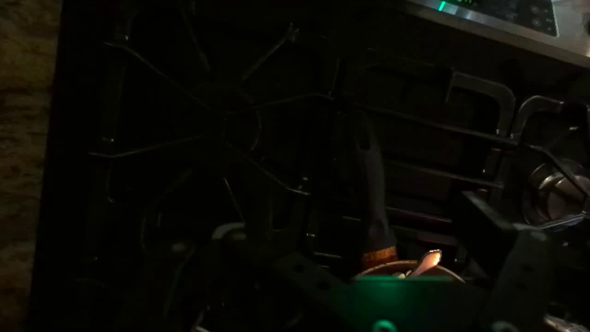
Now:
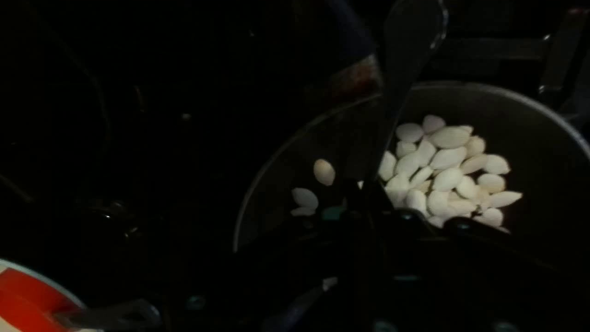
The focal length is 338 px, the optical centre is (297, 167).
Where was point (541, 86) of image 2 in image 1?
[456, 258]
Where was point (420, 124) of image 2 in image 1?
[405, 273]
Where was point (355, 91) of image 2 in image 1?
[386, 259]
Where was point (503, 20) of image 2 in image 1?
[440, 225]
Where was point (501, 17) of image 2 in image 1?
[439, 224]
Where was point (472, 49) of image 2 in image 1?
[426, 236]
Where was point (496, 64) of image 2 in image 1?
[436, 244]
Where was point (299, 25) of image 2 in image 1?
[370, 230]
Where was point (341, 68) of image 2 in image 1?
[382, 249]
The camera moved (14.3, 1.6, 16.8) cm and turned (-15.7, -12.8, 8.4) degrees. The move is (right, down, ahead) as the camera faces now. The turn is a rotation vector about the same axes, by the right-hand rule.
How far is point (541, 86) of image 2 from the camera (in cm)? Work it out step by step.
Match in image 1: (456, 258)
Lens distortion: small
Corrected for the turn = (456, 258) rotated by (15.7, 12.8, -8.4) degrees = (561, 137)
Disparity in y = 137 − 86 = 51 px
Pixels from centre = 137 − 167 = -30 px
Depth = (focal length × move down − pixels from centre × move ahead) / disparity = (338 × 1.6 − (-30) × 16.8) / 51 = (540.8 − (-504)) / 51 = 1044.8 / 51 = 20.5 cm
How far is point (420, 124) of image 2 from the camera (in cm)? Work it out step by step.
Match in image 1: (405, 273)
Lens distortion: small
Corrected for the turn = (405, 273) rotated by (15.7, 12.8, -8.4) degrees = (498, 159)
Disparity in x = 498 − 420 = 78 px
Pixels from centre = 498 − 297 = 201 px
Depth = (focal length × move right − pixels from centre × move ahead) / disparity = (338 × 14.3 − 201 × 16.8) / 78 = (4833.4 − 3376.8) / 78 = 1456.6 / 78 = 18.7 cm
